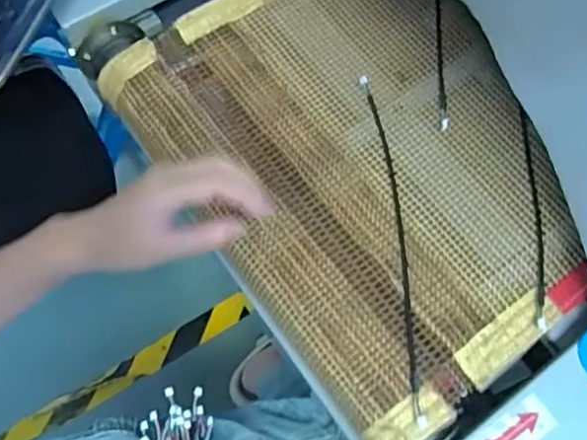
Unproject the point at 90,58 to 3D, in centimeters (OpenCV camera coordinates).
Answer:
(-17.9, -14.3, 54.0)

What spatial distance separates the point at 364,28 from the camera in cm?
52.2

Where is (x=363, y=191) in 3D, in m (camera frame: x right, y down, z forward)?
(0.055, -0.022, 0.461)

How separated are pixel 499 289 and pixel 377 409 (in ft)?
0.417

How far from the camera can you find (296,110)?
491 mm

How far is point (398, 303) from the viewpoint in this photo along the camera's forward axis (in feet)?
1.392

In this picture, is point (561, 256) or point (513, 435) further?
point (561, 256)

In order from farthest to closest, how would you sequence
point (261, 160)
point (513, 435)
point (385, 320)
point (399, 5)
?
point (399, 5) > point (261, 160) > point (385, 320) > point (513, 435)

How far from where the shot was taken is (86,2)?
528mm

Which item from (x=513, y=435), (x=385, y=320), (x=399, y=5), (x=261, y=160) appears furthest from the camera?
(x=399, y=5)

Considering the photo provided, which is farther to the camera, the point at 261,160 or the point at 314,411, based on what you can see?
the point at 314,411

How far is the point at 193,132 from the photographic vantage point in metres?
0.487

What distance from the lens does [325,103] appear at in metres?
0.493

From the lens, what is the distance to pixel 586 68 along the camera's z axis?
35.6 cm

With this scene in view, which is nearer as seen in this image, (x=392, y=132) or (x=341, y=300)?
(x=341, y=300)

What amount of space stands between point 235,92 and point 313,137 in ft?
0.256

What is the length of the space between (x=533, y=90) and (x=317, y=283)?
217mm

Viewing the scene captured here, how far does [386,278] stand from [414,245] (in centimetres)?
3.5

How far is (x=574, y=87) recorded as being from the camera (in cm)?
37.8

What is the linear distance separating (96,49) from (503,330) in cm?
41.5

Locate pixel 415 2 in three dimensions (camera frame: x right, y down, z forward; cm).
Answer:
(11.1, -19.8, 53.0)

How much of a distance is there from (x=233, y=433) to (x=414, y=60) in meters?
0.367

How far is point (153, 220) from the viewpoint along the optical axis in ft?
1.218
